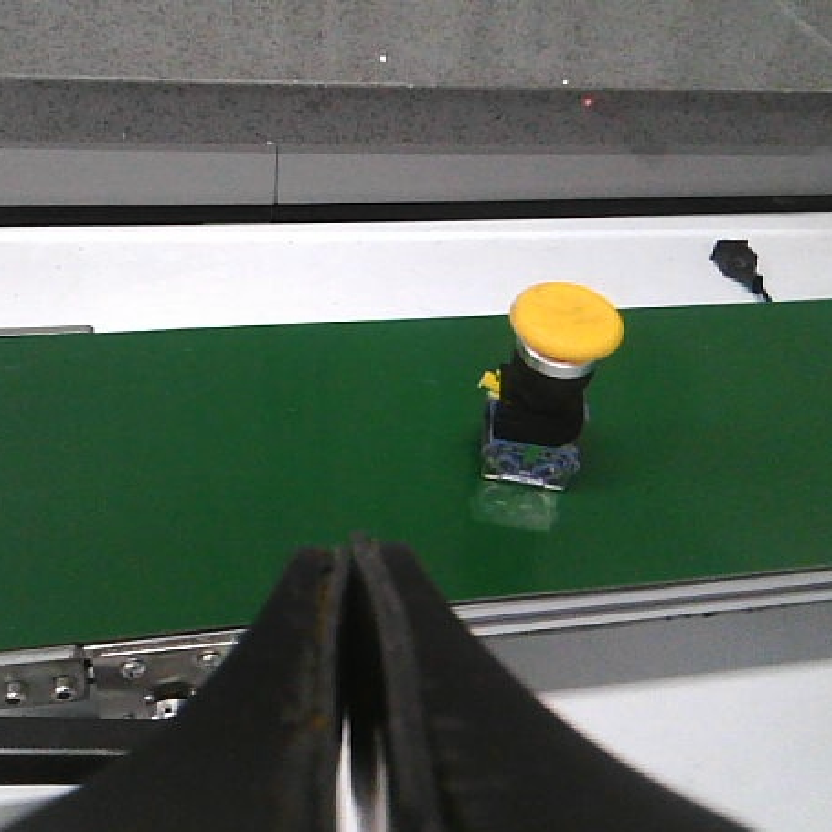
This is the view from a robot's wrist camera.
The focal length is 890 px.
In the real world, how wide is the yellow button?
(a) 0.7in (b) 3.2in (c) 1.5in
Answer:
c
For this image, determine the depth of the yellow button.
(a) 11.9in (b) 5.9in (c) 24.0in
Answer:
a
